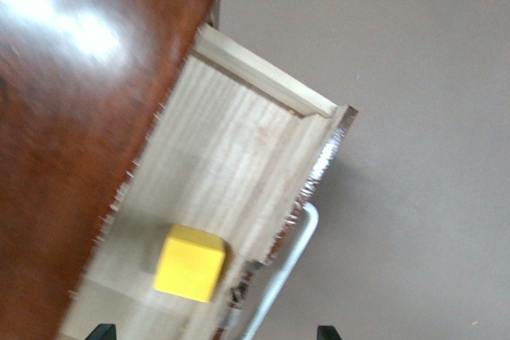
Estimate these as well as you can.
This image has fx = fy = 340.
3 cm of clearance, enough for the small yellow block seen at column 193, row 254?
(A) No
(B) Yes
A
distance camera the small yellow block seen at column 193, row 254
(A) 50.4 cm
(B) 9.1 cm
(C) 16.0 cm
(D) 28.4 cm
D
